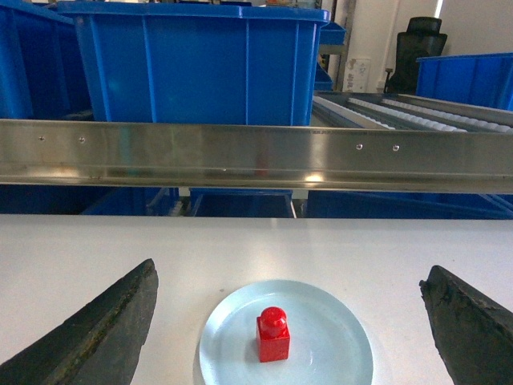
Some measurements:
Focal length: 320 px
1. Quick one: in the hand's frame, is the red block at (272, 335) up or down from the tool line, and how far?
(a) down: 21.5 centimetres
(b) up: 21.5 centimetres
a
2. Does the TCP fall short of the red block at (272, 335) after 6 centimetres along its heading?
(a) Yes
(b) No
a
